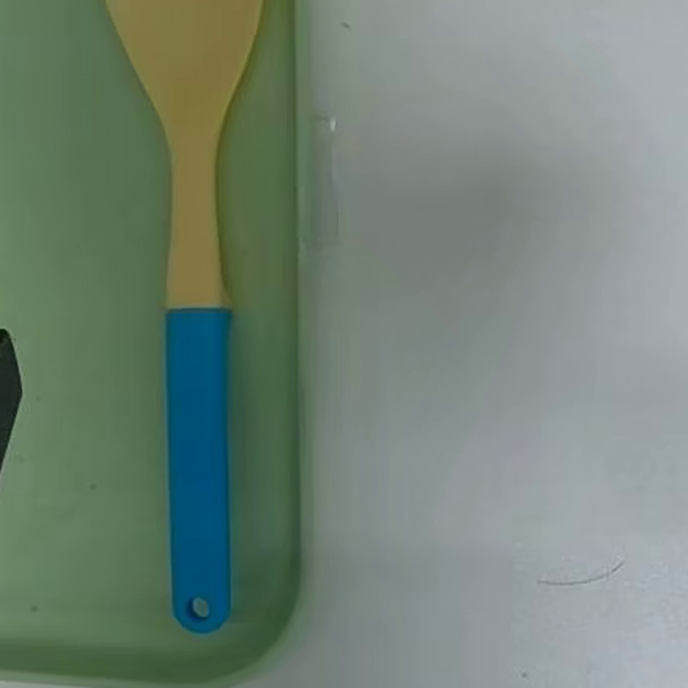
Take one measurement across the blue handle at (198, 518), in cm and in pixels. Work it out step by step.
Physical span ≈ 7.8 cm
Opposite edges: (197, 309), (199, 632)
Span in pixels = √((199 − 197)² + (632 − 309)²) = 323 px
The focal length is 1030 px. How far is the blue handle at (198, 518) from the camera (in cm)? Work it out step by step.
Depth = focal length × physical span / span in pixels = 1030 × 7.8 / 323 = 24.9 cm
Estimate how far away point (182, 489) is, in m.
0.245
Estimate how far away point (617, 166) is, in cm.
23.9
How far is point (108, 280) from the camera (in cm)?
26.0
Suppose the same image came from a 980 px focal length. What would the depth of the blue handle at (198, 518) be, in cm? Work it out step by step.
Depth = focal length × physical span / span in pixels = 980 × 7.8 / 323 = 23.7 cm
